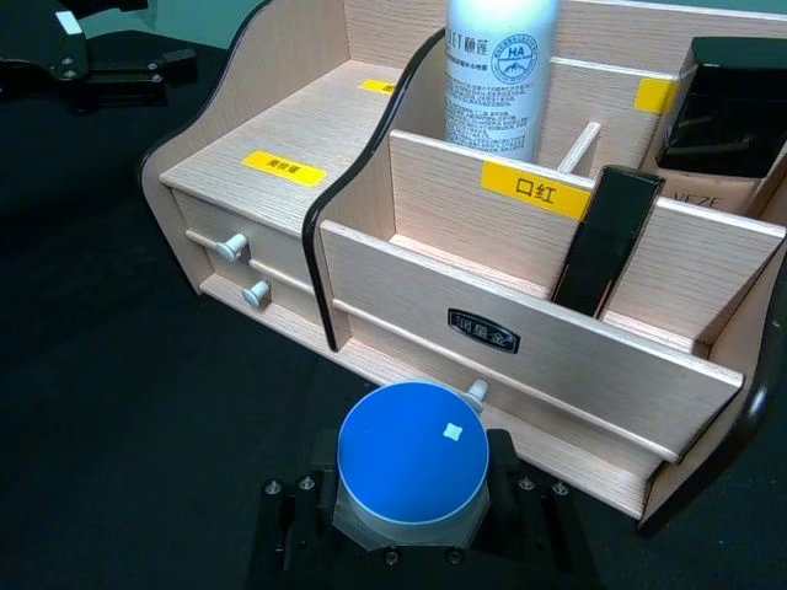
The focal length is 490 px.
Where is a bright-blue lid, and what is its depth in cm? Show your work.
Pixel: (413, 448)
Endpoints: (338, 452), (487, 452)
Apparent span = 487 - 338 = 149 px
True span ~ 4.6 cm
Depth = focal length * true span / apparent span = 490 * 4.6 / 149 = 15.1 cm
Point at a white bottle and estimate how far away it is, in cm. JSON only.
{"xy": [498, 39], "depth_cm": 18.0}
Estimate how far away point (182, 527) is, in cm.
21.0
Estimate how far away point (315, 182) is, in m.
0.240
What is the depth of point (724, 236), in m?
0.169
